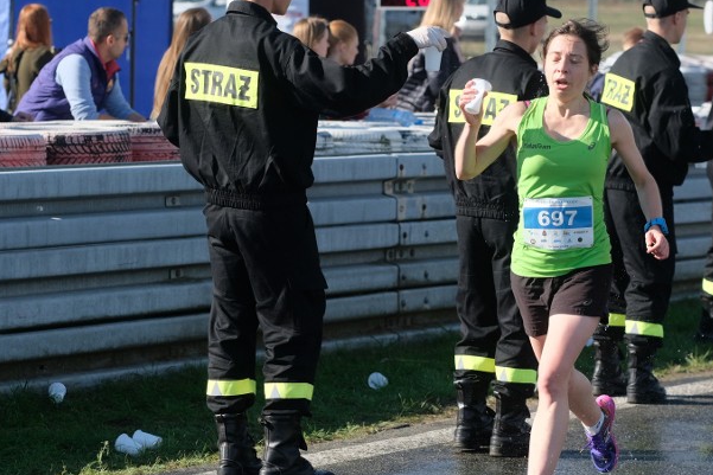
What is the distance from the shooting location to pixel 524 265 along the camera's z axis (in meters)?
12.4

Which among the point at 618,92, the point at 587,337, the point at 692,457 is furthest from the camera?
the point at 618,92

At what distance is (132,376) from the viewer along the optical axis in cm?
1603

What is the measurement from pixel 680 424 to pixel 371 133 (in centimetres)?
377

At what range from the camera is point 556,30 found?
12.6m

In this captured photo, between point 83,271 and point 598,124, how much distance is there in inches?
152

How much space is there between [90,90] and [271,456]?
25.6 ft

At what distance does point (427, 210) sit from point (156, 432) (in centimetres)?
445

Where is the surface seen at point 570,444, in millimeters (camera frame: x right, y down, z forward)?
(974, 947, 14787)

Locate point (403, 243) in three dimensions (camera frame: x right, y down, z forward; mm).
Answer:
(271, 34, 18531)

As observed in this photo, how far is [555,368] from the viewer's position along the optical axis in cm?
1183

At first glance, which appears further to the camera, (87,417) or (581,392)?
(87,417)

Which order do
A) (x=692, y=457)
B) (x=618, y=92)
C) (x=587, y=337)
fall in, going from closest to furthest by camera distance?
(x=587, y=337) → (x=692, y=457) → (x=618, y=92)

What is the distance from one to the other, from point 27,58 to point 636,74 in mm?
7119

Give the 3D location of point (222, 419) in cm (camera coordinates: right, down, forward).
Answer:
(-54, 74, 1308)

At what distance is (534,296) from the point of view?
1244cm

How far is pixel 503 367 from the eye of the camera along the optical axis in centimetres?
1437

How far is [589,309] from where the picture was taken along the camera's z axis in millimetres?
12006

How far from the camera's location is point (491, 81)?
1436 cm

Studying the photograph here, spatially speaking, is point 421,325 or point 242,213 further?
point 421,325

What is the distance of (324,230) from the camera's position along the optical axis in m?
17.5

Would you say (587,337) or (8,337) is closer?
(587,337)

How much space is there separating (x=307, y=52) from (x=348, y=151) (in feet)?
19.8
